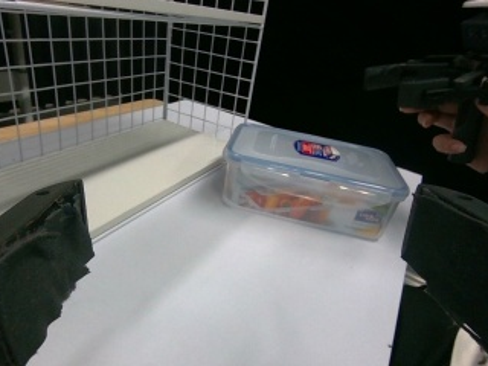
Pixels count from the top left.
Please estimate the real-world length of the box, taking its longest visible dimension.
I'd put the box at 0.178 metres.
How far is the box from where the picture was taken?
Looks like 0.333 metres.
